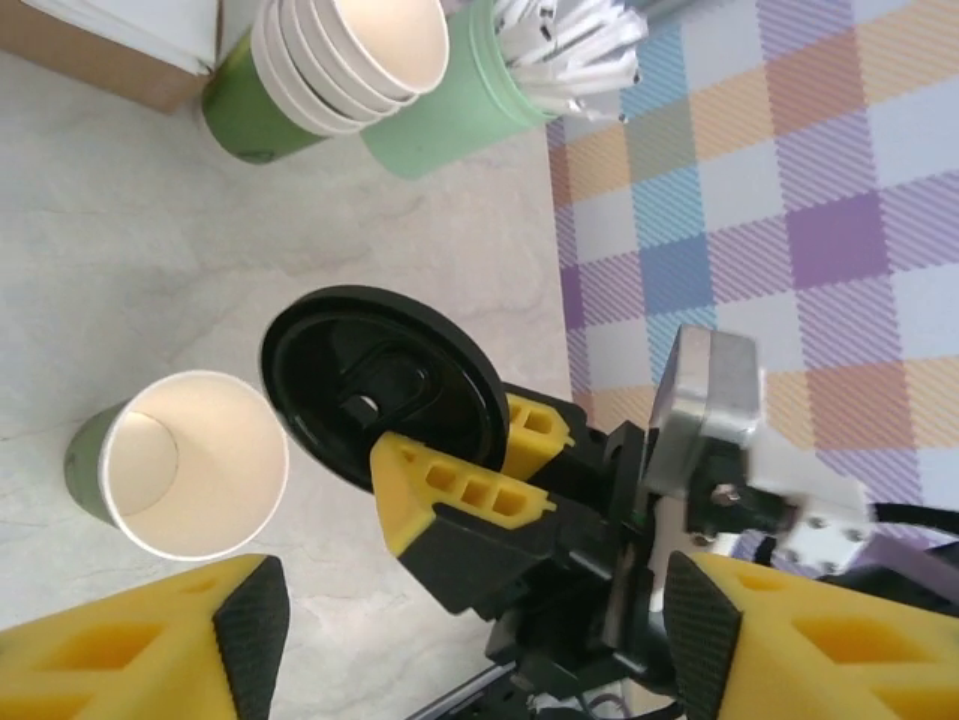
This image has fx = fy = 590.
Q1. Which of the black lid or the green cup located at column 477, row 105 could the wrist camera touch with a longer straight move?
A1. the green cup

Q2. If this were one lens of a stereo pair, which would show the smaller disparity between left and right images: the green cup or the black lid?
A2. the green cup

